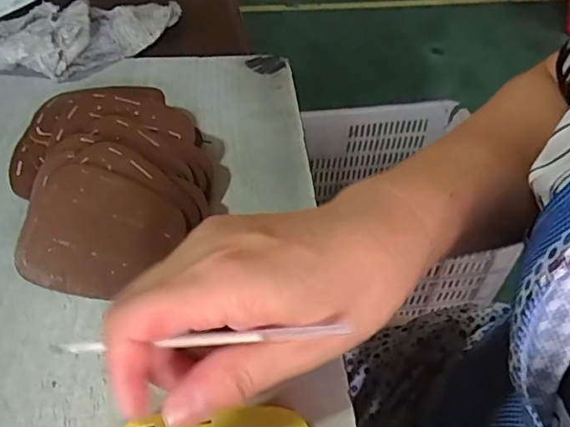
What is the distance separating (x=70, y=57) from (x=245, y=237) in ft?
0.933

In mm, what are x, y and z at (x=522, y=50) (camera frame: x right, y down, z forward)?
(853, -582, 2100)

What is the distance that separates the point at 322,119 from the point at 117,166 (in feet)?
3.188

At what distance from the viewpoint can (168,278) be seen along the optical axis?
203 mm

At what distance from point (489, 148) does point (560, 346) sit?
128mm

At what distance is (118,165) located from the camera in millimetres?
304

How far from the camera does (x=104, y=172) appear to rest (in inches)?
11.76

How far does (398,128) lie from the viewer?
129.3 cm

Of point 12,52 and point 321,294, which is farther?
point 12,52

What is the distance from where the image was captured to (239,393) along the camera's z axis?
0.662 feet

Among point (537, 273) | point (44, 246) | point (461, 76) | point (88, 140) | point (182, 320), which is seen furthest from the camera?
point (461, 76)

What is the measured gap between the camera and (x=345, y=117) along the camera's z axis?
4.104 feet

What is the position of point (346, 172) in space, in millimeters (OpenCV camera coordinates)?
(146, -97, 1358)

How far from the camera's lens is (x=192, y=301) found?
7.57 inches

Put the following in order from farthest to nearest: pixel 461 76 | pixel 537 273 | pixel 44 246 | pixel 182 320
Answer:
1. pixel 461 76
2. pixel 44 246
3. pixel 537 273
4. pixel 182 320

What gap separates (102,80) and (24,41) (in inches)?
2.38

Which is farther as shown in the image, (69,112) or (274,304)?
(69,112)

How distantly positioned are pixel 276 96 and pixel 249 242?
0.232 metres

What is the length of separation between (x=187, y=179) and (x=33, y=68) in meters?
0.186

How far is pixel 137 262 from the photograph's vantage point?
278 millimetres

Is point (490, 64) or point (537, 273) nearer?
point (537, 273)

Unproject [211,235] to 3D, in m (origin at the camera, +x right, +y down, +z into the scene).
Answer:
(-0.030, 0.009, 0.214)

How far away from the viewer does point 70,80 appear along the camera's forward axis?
417mm
